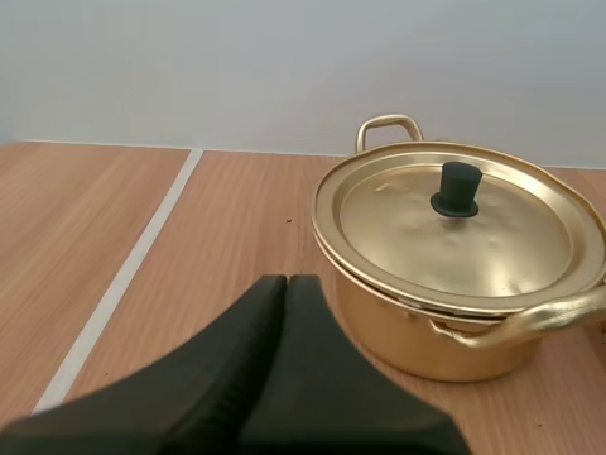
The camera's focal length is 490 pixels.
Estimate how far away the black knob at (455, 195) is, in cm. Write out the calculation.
Actual size ≈ 3.1 cm
Endpoints: (453, 216), (459, 162)
Apparent size = √((459 − 453)² + (216 − 162)²) = 54 px
Depth = focal length × actual size ÷ apparent size = 490 × 3.1 ÷ 54 = 28.1 cm
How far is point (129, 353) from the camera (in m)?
0.278
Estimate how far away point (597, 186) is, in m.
0.467
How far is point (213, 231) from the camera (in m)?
0.382
